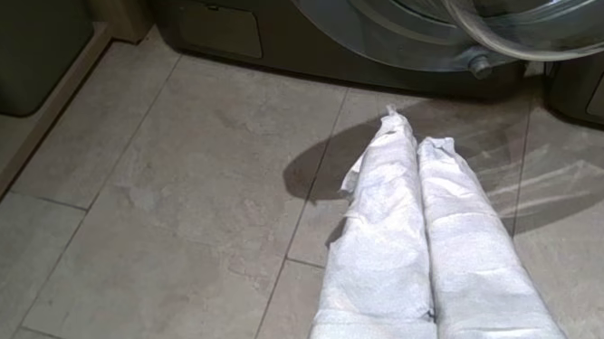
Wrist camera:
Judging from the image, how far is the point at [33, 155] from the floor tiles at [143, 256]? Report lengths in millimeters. 323 millimeters
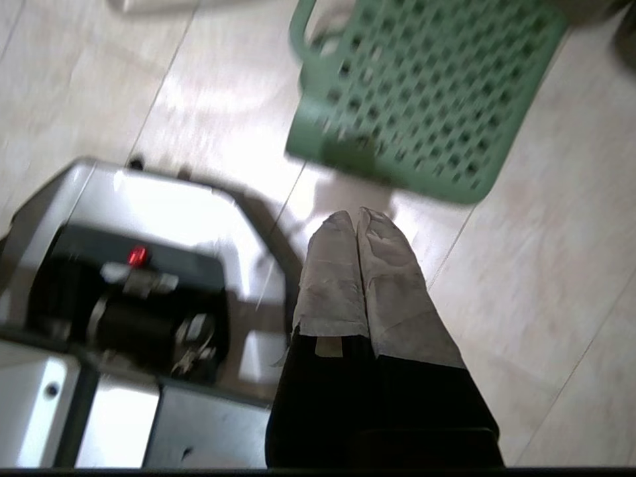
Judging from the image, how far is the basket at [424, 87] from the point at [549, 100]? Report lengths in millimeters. 390 millimeters
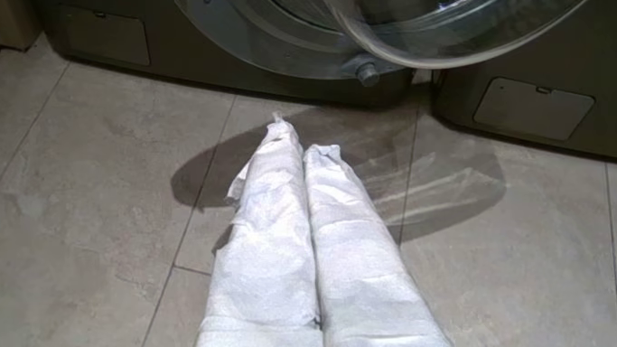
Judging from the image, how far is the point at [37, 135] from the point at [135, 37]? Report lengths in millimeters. 268 millimeters
